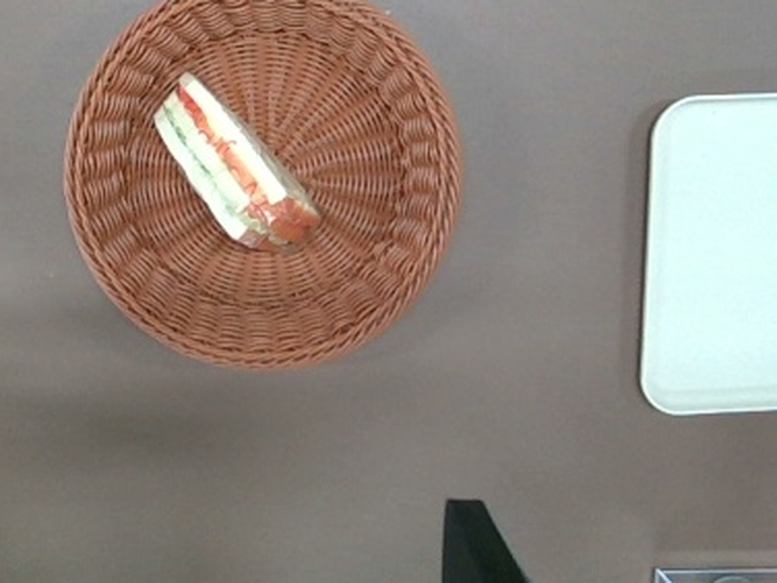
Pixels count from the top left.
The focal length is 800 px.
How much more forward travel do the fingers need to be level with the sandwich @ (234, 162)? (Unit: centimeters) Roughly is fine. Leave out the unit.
39
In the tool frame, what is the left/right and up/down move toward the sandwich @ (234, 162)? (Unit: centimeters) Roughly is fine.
left: 1, then up: 5
